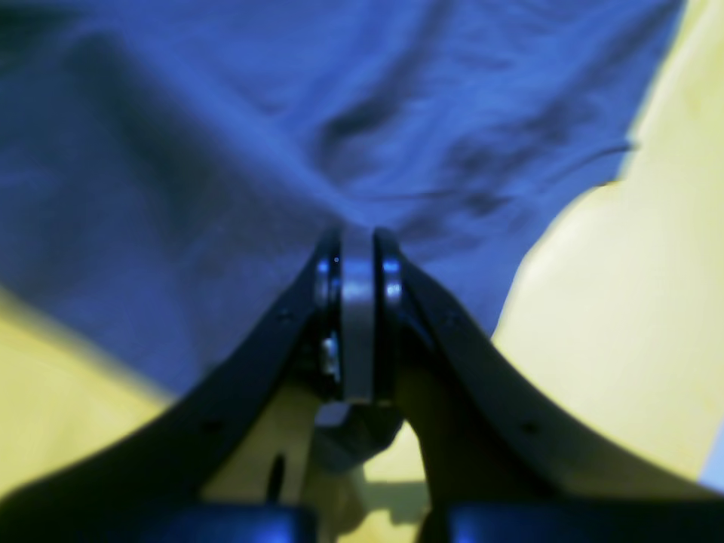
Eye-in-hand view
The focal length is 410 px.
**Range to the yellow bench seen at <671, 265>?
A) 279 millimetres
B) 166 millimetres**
A

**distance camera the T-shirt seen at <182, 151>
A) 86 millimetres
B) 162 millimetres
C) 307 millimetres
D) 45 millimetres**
B

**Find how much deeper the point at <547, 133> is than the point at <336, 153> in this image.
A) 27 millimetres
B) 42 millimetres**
B

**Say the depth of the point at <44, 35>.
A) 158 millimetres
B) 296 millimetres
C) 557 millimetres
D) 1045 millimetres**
A

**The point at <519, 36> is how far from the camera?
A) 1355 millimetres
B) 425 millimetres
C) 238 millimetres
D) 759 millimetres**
C

